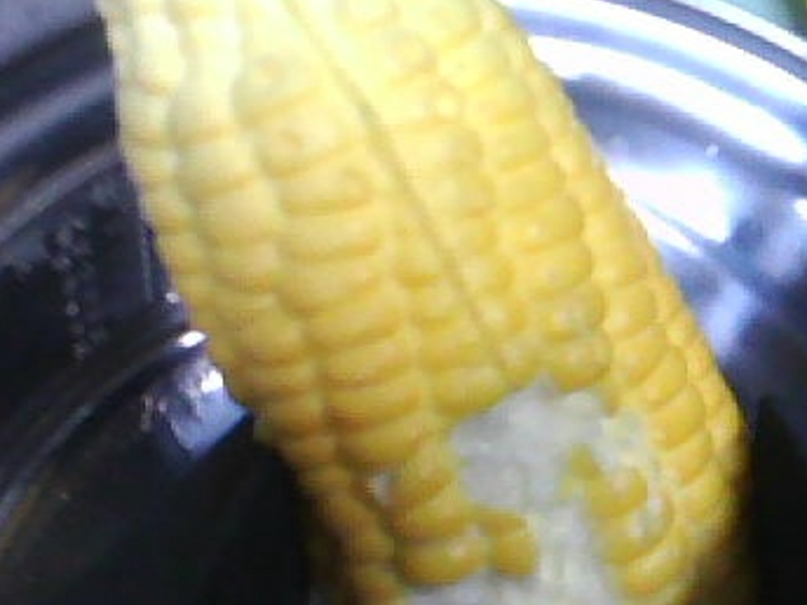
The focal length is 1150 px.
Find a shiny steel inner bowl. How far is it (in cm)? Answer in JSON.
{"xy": [3, 355], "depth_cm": 18.4}
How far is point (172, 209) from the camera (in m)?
0.098
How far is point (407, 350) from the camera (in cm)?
9.7
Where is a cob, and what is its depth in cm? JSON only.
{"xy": [409, 259], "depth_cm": 9.6}
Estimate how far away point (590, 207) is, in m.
0.106
